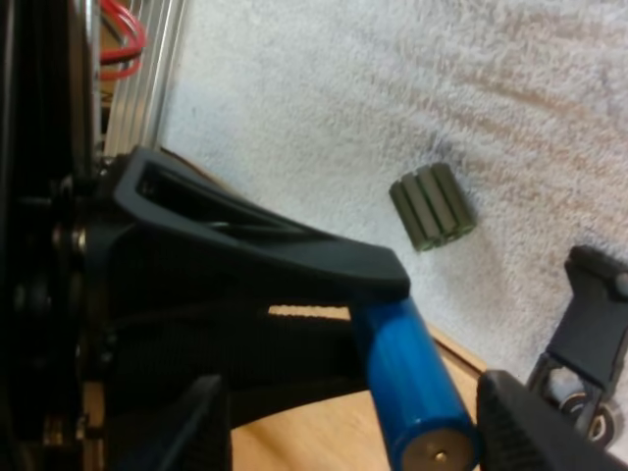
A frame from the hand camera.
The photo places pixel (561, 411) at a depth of 32.1 cm.
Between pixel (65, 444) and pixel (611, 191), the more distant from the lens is pixel (611, 191).
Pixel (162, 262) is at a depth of 12.4 cm.
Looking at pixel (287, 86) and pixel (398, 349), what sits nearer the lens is pixel (398, 349).
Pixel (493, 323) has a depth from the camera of 35.5 cm.
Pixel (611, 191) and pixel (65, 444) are 27.3 cm apart.
